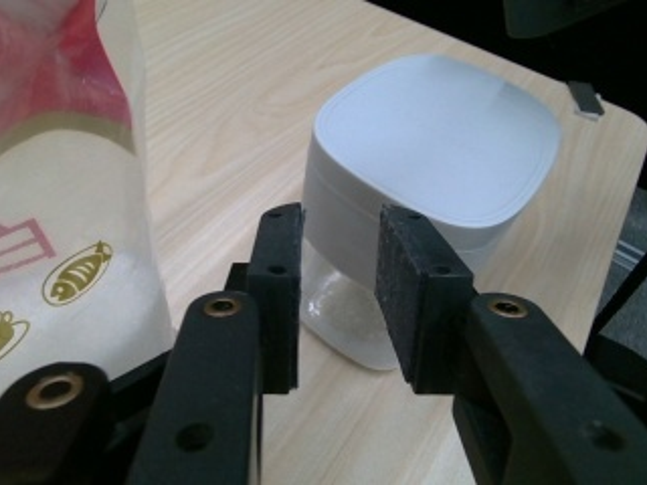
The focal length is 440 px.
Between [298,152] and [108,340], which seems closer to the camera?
[108,340]

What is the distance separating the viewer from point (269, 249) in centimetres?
9.1

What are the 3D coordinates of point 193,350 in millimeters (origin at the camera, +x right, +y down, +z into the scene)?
(-19, 16, 63)

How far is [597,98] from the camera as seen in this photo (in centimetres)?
40.1

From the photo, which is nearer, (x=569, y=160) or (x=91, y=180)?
(x=91, y=180)

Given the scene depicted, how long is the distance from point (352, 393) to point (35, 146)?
0.561ft

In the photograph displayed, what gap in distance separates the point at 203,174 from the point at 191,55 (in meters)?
0.141

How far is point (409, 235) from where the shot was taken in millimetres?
96

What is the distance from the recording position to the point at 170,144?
0.967ft

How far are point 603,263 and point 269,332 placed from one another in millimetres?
272

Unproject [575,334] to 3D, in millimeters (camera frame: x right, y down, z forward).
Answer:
(139, 51, 245)

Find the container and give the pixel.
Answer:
[429,152]

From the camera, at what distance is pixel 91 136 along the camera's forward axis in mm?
88

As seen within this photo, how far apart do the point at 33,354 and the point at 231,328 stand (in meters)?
0.051

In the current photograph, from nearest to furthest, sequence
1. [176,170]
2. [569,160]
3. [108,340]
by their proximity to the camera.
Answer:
[108,340]
[176,170]
[569,160]

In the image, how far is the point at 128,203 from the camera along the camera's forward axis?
0.102 m

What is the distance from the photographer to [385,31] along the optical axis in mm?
430

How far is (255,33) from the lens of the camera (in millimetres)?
395
